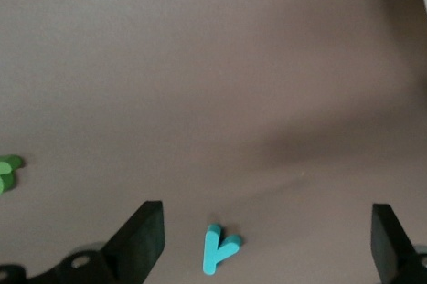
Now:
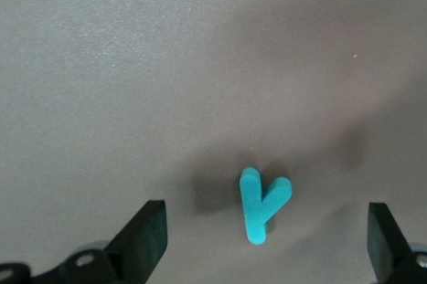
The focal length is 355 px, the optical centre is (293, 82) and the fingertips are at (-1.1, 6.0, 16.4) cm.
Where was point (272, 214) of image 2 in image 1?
[223, 258]
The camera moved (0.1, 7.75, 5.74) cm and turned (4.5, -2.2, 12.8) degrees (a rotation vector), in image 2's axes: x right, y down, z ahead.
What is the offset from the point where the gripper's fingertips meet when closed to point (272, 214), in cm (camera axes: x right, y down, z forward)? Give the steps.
In image 1: (223, 258)
Lens distortion: small
With the camera's turn undone = (223, 258) rotated by (-4.5, 2.2, -12.8) degrees = (280, 303)
Shift in y = 303 - 214 = 89 px
Pixels from centre = 303 - 82 = 221 px
Depth = (focal length * move down - pixels from centre * move ahead) / shift = (355 * 7.75 - 221 * 5.74) / 89 = (2751.25 - 1268.54) / 89 = 1482.71 / 89 = 16.7 cm
Right of the camera = (x - centre x) * depth / focal length = (272 - 293) * 16.7 / 355 = -1.0 cm
Down from the camera = (y - centre y) * depth / focal length = (214 - 82) * 16.7 / 355 = 6.2 cm
From the fingertips = (right, down, depth) - fingertips = (-1.0, 6.2, 16.7) - (-1.1, 6.0, 16.4) = (0.1, 0.2, 0.3) cm
Would the fingertips close on that exact spot? yes
